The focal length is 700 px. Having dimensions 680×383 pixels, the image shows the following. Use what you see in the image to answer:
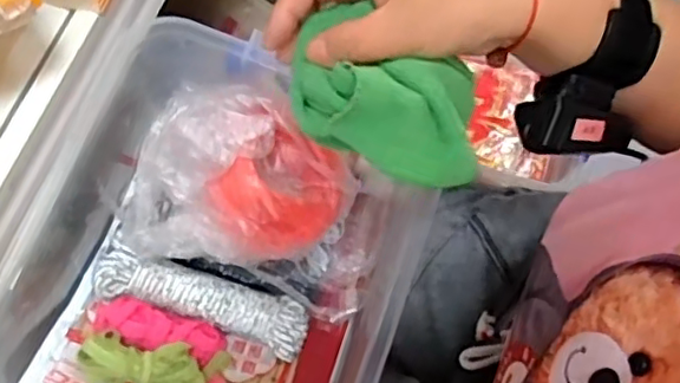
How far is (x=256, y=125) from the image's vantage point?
1.516ft

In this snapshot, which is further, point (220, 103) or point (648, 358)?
point (220, 103)

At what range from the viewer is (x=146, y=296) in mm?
512

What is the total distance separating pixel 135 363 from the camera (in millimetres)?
464

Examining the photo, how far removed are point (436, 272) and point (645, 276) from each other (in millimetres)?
313

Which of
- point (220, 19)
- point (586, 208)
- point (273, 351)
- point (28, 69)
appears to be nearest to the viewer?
point (586, 208)

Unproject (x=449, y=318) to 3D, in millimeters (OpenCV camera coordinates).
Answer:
(91, 106, 582)

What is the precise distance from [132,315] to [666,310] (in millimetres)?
351

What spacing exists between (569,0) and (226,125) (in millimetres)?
223

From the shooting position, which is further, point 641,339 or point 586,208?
point 586,208

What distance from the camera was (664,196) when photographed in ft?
0.954

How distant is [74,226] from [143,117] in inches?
4.37

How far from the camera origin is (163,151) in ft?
1.518

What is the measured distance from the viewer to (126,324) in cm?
48.5

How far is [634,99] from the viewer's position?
423 mm

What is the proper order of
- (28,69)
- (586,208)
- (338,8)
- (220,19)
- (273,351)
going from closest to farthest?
1. (586,208)
2. (338,8)
3. (28,69)
4. (273,351)
5. (220,19)

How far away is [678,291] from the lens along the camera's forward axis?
26.8 centimetres

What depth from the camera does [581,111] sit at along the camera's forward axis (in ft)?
1.305

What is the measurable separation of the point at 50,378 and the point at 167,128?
7.26 inches

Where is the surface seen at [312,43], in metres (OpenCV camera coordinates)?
(-0.015, -0.080, 0.379)

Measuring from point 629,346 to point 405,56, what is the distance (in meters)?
0.185

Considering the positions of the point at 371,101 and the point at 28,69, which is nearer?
the point at 371,101

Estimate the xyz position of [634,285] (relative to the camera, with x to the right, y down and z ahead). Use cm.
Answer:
(11.8, 3.8, 28.0)
